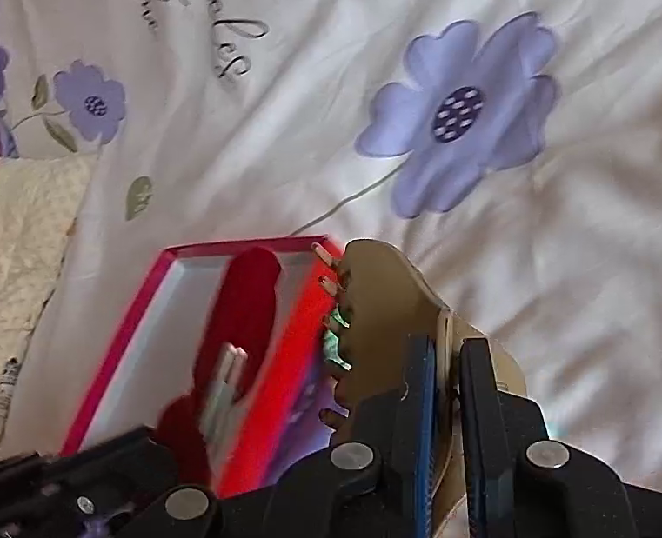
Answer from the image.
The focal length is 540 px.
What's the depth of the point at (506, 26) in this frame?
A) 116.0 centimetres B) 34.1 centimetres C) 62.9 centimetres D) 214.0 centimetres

B) 34.1 centimetres

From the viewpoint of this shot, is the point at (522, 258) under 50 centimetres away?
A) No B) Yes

B) Yes

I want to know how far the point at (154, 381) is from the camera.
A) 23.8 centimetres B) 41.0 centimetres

B) 41.0 centimetres

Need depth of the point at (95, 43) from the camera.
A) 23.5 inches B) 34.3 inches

A) 23.5 inches

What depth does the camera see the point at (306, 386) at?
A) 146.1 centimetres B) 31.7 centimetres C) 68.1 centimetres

B) 31.7 centimetres

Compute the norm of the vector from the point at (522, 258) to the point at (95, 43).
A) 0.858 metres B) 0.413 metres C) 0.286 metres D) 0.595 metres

D) 0.595 metres

